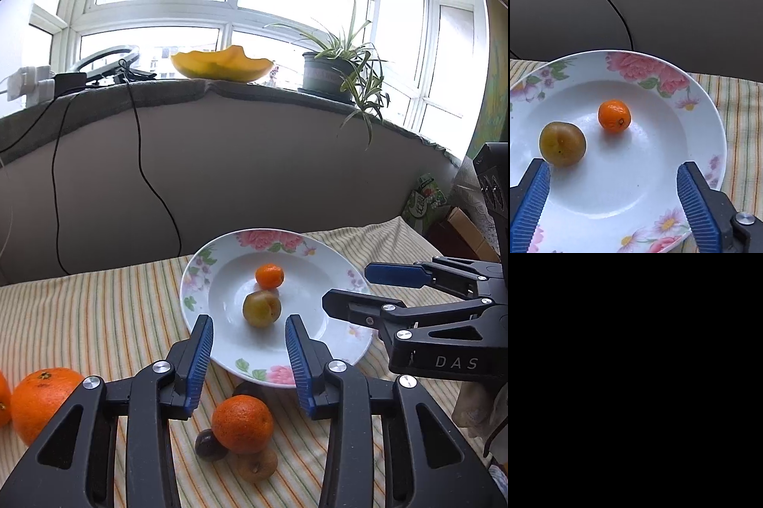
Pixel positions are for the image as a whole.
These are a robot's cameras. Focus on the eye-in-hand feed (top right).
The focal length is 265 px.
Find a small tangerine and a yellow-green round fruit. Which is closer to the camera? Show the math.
Small tangerine: pixel (613, 115), depth: about 19.4 cm
Yellow-green round fruit: pixel (563, 145), depth: about 17.2 cm
Depths: 17.2 < 19.4
Closer to the camera: yellow-green round fruit
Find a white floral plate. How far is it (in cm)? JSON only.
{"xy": [652, 164], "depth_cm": 18.2}
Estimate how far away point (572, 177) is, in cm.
18.4
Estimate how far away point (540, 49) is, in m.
0.514
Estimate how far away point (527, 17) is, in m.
0.460
